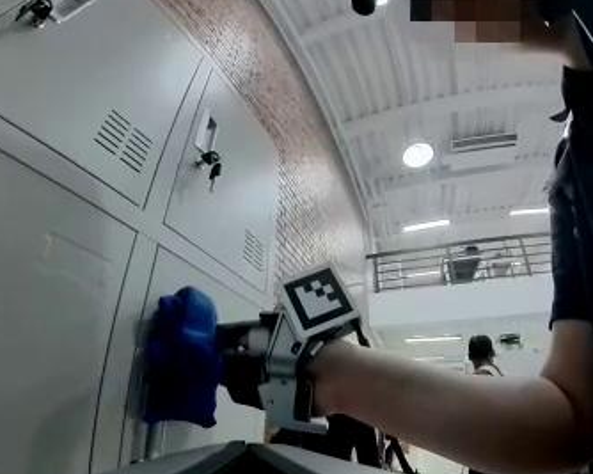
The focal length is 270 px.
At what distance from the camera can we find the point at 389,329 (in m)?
4.755

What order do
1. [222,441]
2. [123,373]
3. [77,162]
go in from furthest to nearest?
1. [222,441]
2. [77,162]
3. [123,373]

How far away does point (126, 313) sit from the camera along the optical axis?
22.2 cm

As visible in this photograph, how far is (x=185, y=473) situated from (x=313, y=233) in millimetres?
2412

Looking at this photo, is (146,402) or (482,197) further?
(482,197)

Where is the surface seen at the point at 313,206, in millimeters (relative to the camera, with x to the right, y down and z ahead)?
(160, -288, 2644)

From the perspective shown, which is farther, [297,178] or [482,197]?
[482,197]

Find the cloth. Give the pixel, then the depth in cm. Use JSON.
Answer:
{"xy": [181, 357], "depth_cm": 21.8}

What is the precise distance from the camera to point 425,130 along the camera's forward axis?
4.769 metres

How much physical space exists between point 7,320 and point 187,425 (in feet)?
0.738

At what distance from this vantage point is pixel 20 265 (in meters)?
0.142

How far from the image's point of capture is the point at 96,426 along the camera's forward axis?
150mm

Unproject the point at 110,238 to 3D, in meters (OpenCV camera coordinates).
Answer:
(-0.181, -0.007, 0.231)

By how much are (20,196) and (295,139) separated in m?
2.667

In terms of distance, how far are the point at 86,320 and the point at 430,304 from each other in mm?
5261

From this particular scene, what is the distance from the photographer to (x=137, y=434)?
18.2 cm

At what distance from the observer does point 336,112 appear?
445.8 centimetres

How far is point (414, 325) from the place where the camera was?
14.984ft
